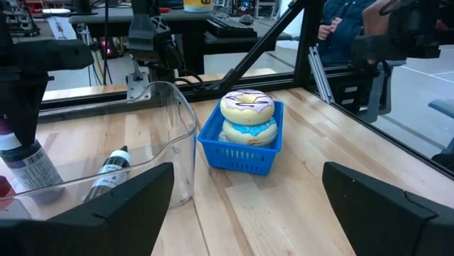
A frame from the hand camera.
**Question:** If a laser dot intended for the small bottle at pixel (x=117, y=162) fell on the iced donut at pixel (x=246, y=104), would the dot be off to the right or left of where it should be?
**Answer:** Right.

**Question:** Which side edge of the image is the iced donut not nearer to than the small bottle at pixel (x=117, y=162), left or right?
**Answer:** Left.

